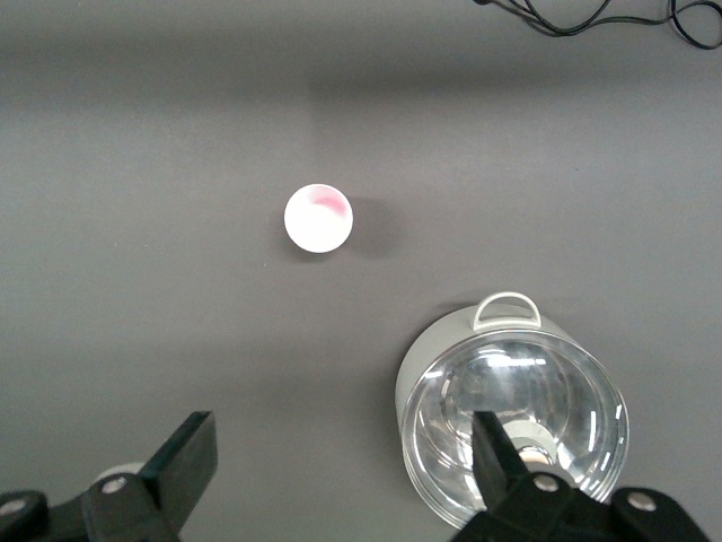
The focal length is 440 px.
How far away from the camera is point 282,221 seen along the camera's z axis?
0.579 meters

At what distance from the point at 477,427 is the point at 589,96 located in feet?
1.794

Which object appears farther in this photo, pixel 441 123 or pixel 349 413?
pixel 349 413

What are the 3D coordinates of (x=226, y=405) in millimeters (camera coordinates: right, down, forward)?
(-194, 188, 614)

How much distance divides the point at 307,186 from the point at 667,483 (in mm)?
638

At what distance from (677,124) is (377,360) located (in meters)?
0.489

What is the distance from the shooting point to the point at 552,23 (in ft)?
1.759

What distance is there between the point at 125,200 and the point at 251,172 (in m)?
0.176

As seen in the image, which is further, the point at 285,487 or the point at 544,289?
the point at 285,487

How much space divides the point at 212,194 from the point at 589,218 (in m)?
0.495

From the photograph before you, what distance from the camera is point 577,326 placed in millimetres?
583

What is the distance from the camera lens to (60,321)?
0.607 metres

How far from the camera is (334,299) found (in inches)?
23.23

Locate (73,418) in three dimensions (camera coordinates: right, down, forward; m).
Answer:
(-0.419, 0.210, 0.625)

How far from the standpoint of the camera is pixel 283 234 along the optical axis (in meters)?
0.581

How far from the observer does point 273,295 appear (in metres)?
0.592

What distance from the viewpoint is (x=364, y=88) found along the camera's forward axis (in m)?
0.553

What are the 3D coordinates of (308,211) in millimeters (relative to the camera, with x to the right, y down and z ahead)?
(-69, -76, 546)

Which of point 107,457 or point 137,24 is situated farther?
point 107,457

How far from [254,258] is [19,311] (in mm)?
345

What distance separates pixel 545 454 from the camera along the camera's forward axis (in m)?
0.414
